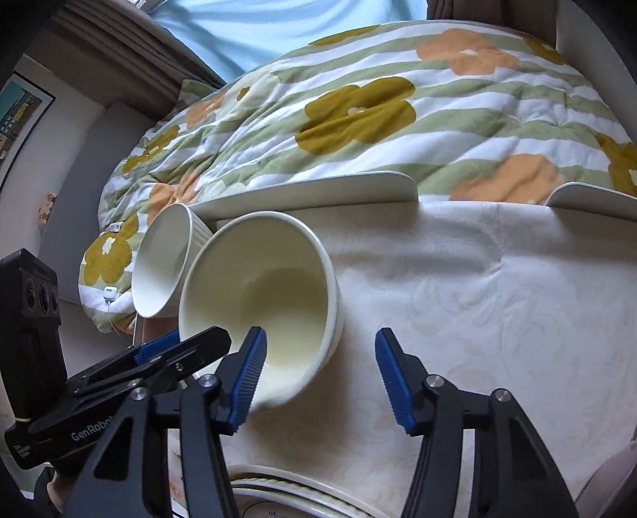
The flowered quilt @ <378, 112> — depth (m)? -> It's about 0.429 metres away.
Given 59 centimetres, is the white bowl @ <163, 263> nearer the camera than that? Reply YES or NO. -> YES
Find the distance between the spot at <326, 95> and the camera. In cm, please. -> I'd estimate 50.3 centimetres.
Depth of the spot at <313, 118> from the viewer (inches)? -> Roughly 19.5 inches.
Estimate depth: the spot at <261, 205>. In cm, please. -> I'd say 20.3 centimetres.
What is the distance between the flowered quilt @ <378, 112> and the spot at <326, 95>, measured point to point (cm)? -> The distance is about 17.1 centimetres.
